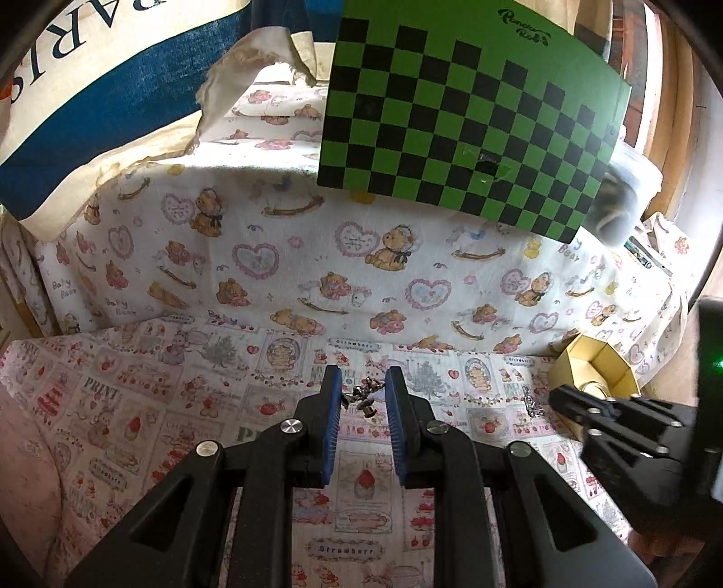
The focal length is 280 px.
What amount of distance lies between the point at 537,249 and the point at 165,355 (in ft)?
1.02

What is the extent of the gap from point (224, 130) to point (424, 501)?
348 millimetres

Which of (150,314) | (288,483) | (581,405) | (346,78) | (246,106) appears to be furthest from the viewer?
(150,314)

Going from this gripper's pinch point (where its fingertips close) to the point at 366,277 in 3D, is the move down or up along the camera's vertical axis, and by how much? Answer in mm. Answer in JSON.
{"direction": "up", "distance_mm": 52}

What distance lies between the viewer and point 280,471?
56 mm

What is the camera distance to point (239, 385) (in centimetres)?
18.4

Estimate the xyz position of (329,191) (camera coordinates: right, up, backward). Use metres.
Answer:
(-0.018, 0.065, -0.154)

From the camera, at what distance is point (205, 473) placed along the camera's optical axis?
0.171ft

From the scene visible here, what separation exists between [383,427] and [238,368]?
0.384 feet

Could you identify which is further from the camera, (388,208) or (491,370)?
(491,370)

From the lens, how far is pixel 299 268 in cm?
18.9

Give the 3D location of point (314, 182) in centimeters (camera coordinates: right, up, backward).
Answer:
(-2.7, 7.0, -15.1)

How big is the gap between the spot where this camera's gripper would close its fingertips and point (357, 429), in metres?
0.07

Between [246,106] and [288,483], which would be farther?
[246,106]

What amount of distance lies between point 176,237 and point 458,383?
0.26m

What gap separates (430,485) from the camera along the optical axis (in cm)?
6.4

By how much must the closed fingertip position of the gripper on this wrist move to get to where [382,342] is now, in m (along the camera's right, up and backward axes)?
(0.020, -0.001, -0.111)

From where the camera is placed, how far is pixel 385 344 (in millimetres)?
241

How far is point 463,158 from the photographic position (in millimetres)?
119

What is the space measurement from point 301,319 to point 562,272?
224 mm

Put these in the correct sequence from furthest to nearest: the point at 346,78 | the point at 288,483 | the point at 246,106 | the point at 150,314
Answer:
the point at 150,314 → the point at 246,106 → the point at 346,78 → the point at 288,483

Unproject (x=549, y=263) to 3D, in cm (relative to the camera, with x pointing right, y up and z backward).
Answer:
(15.1, 3.1, -18.3)

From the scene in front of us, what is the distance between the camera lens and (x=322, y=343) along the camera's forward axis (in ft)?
0.75

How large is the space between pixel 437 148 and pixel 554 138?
0.07 meters

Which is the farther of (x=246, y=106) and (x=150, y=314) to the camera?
(x=150, y=314)

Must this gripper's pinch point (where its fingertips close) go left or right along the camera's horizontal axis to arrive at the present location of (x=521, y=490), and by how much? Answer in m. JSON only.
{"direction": "right", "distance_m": 0.038}

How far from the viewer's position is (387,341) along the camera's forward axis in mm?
241
